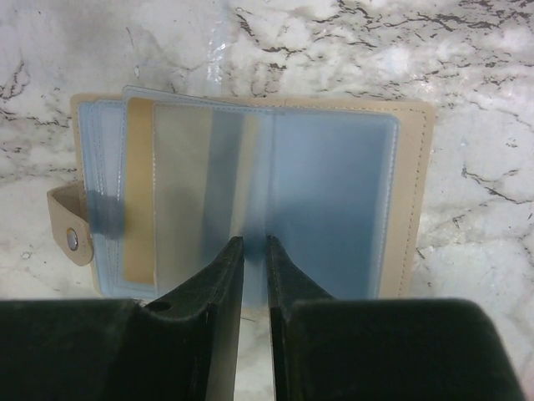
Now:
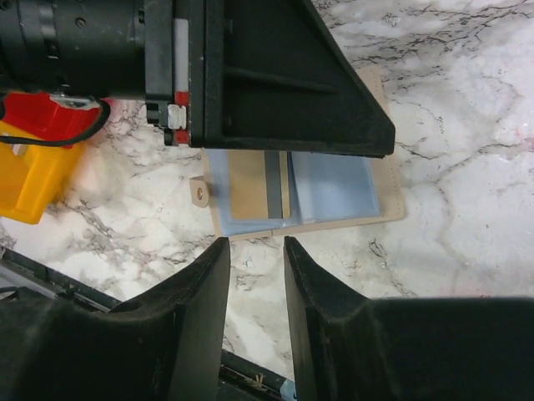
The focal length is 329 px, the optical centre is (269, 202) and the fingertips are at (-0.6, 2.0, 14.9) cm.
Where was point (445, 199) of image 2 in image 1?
[531, 262]
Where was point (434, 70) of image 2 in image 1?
out of view
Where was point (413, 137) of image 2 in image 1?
[497, 167]
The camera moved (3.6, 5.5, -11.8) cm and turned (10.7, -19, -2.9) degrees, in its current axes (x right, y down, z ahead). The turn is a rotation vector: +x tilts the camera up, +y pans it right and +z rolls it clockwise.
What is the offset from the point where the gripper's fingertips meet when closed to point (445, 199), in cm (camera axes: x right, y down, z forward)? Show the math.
Match in image 1: (531, 262)
Lens distortion: small
Without the rotation = (531, 262) rotated by (-10.7, 19, 2.9) degrees = (816, 401)
Parallax in x = 816 − 445 = 371 px
Pixels from centre = 816 − 269 = 547 px
Depth = (focal length × move right − pixels from centre × move ahead) / parallax = (329 × 3.6 − 547 × (-11.8)) / 371 = (1184.4 − (-6454.6)) / 371 = 7639 / 371 = 20.6 cm
Right of the camera ≈ 11.2 cm
Down from the camera ≈ -0.2 cm
From the fingertips = (right, down, depth) − fingertips = (11.2, -0.2, 20.6) − (-0.6, 2.0, 14.9) = (11.8, -2.2, 5.7) cm
Between the fingers? no
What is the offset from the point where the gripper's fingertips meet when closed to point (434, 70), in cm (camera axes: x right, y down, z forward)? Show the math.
Match in image 1: out of view, so can't triangulate
Depth ≈ 20.2 cm
Right of the camera ≈ 10.3 cm
Down from the camera ≈ -8.2 cm
From the fingertips = (right, down, depth) − fingertips = (10.3, -8.2, 20.2) − (-0.6, 2.0, 14.9) = (10.9, -10.2, 5.3) cm
Between the fingers? no
